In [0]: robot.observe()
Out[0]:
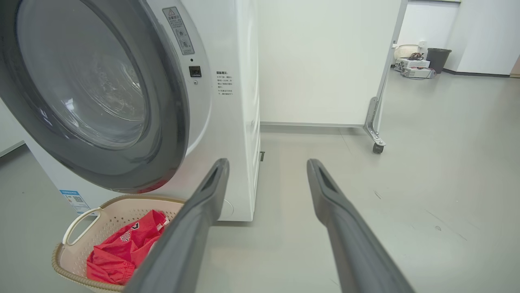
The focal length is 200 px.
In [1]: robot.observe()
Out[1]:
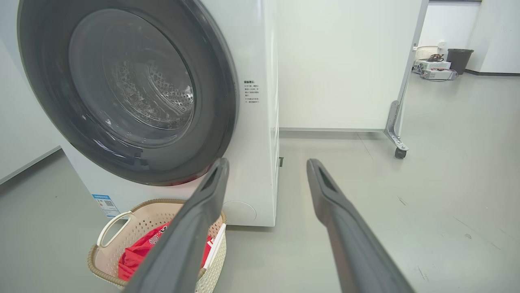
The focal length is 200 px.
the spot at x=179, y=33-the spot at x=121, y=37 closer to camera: the spot at x=179, y=33
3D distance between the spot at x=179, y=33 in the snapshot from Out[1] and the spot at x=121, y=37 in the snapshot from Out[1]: 15.9 cm
